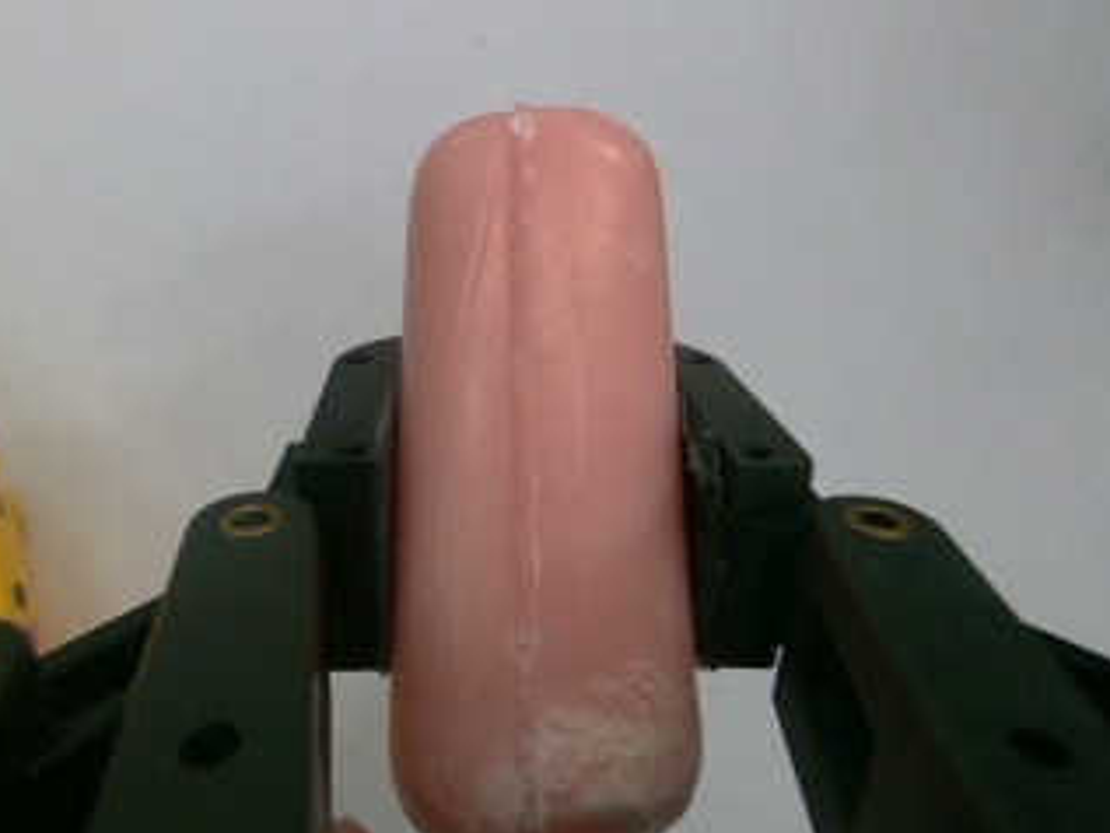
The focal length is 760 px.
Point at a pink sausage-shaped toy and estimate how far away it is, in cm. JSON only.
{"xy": [540, 677], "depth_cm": 7.5}
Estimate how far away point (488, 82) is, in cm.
30.1
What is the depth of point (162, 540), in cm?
21.1
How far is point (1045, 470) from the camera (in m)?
0.255
